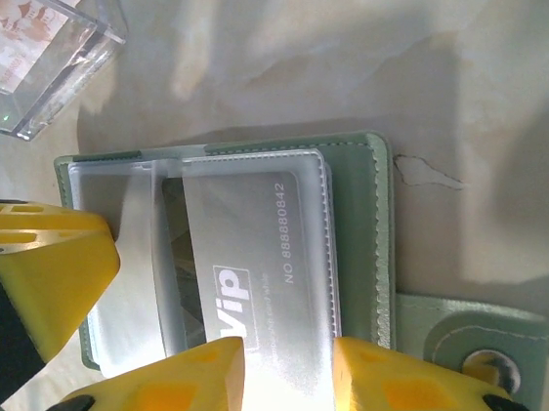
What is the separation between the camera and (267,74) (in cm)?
11.1

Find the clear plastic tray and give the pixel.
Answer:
(33, 61)

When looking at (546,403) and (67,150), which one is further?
(67,150)

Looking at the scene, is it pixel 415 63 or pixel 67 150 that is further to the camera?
pixel 67 150

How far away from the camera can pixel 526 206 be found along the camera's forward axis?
77 mm

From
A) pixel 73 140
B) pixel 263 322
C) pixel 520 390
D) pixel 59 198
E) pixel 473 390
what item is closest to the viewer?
pixel 473 390

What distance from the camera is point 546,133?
2.89 inches

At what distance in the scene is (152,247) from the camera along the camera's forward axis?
0.141m

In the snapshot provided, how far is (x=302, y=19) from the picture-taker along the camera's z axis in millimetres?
101

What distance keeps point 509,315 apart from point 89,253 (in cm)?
12.7

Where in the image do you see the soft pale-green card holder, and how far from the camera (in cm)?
(360, 217), 9.8 cm

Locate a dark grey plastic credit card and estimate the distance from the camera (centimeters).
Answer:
(268,256), 10.7 centimeters

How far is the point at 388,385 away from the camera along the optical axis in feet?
0.223

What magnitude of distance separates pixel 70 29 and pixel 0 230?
8.7 centimetres

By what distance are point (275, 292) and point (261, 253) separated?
1.2 centimetres

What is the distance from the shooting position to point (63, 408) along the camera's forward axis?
0.061 meters

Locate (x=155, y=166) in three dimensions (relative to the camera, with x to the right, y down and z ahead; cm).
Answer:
(-4.0, -1.3, 13.2)

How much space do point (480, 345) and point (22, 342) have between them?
11.9 centimetres

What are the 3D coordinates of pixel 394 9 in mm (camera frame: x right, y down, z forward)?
(27, -45, 87)

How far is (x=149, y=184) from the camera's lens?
0.447 feet
